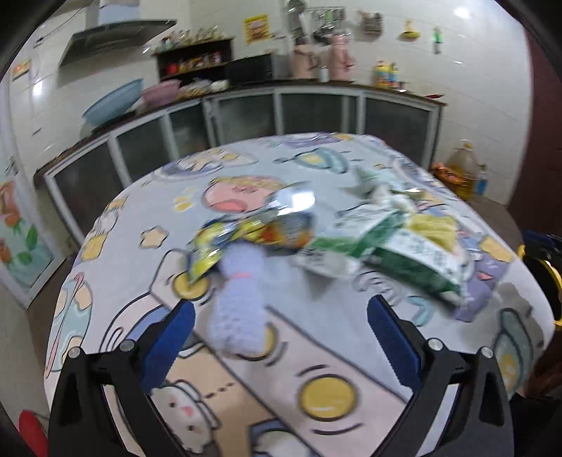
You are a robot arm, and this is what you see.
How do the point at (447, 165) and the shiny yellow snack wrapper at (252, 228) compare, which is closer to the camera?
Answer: the shiny yellow snack wrapper at (252, 228)
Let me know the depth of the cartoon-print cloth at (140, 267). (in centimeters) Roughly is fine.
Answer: 26 cm
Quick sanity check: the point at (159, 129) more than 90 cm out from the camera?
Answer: yep
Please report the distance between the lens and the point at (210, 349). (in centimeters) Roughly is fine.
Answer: 18 cm
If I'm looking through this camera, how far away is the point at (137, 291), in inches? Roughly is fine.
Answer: 9 in
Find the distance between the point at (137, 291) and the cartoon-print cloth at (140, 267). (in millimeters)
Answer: 46 mm
